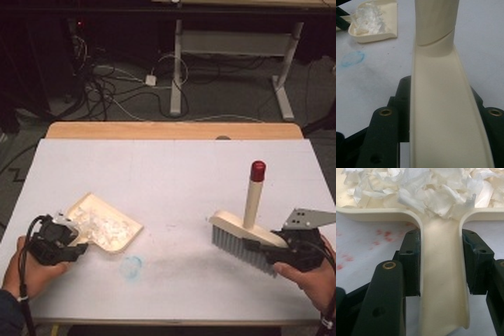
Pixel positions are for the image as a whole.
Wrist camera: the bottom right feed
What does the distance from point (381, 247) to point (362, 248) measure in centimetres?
1.5

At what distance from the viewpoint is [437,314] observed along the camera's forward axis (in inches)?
3.50

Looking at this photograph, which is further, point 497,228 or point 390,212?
point 497,228

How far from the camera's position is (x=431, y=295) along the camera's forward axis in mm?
92

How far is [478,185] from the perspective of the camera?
10.1 centimetres

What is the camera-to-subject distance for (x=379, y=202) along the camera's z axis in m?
0.107

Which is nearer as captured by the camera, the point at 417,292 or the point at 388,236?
the point at 417,292

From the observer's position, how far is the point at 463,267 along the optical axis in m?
0.092

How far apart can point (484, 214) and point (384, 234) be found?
0.075 meters

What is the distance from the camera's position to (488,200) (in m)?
0.101

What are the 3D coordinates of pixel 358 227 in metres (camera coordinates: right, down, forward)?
(-0.048, -0.020, 0.124)

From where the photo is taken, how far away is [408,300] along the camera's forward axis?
0.355 ft

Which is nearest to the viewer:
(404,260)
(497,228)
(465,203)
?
(404,260)

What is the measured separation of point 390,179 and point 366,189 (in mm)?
18

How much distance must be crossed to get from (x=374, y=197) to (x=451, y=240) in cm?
5.8

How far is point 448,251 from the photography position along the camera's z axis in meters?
0.098

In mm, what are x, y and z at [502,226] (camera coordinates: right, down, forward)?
(66, -21, 117)
